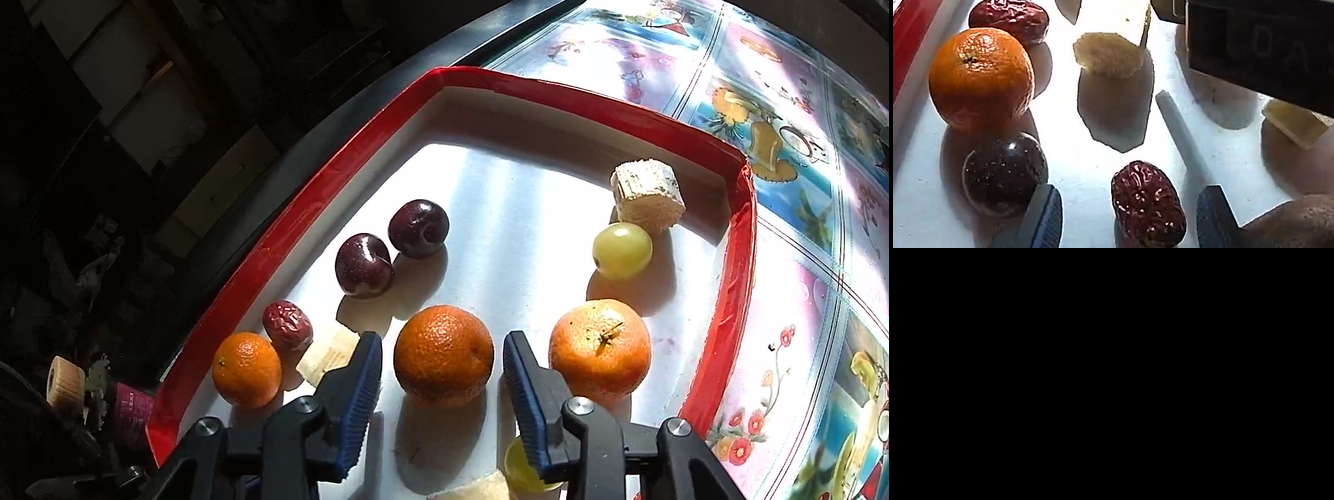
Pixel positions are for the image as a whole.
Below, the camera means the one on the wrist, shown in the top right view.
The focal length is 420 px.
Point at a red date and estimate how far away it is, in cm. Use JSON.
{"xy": [1147, 204], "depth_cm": 12.0}
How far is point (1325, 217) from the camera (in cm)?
10.5
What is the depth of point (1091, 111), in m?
0.154
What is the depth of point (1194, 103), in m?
0.161
